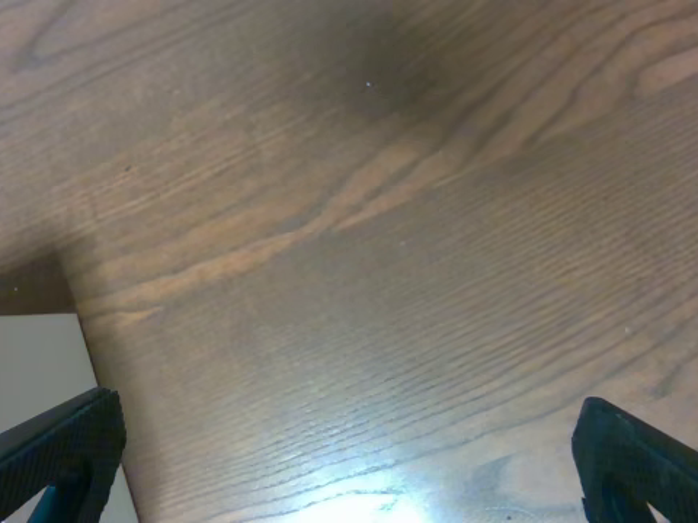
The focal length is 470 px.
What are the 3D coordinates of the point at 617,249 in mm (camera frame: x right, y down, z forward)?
(175, -8, 308)

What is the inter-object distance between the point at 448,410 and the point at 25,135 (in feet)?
1.30

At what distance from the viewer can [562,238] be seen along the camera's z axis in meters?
0.31

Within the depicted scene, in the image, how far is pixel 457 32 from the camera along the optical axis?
33.7 centimetres

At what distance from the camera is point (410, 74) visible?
1.112ft

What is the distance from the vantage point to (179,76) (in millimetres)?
366

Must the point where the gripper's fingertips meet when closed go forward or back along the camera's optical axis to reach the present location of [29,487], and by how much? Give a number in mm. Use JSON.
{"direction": "back", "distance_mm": 25}

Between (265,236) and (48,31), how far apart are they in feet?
0.86

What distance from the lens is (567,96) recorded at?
0.32 m

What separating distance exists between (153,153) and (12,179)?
0.13 metres

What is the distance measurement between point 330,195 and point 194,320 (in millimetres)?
136

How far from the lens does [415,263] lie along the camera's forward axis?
32.6 cm

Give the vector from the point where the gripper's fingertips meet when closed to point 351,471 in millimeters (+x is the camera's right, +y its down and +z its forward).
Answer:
(3, 108, 224)

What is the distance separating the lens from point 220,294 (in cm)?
34.4

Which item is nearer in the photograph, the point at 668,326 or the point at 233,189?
the point at 668,326

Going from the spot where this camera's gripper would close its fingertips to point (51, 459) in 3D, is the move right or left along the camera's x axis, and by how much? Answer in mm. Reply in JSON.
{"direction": "left", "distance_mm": 47}

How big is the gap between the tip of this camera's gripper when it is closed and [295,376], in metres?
0.24

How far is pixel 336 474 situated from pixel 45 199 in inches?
12.22

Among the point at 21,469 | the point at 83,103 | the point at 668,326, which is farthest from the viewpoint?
the point at 83,103

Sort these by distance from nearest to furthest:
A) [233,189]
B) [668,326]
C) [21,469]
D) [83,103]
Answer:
[21,469]
[668,326]
[233,189]
[83,103]

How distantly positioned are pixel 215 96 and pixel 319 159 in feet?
0.32

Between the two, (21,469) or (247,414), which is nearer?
(21,469)

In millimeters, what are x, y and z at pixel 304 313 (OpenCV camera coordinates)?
(-31, 36, 334)

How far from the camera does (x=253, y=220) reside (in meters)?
0.35

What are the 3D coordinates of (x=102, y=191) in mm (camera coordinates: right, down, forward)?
(-194, -56, 367)

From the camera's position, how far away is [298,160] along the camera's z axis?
345 mm

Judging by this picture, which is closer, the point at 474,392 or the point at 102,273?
the point at 474,392
